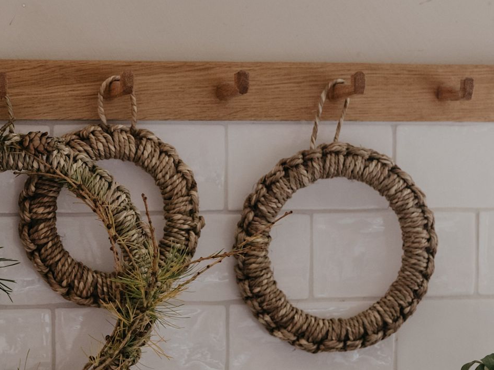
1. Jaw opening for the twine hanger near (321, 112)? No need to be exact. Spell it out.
three centimetres
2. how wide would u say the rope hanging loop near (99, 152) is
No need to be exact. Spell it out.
seventeen centimetres
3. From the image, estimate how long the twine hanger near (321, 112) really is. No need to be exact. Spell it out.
seven centimetres
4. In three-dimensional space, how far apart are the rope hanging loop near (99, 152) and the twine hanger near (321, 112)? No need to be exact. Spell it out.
twenty-three centimetres
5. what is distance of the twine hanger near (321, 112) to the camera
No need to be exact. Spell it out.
one hundred fifty-three centimetres
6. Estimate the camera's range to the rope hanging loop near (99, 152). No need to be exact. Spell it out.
one hundred forty-five centimetres
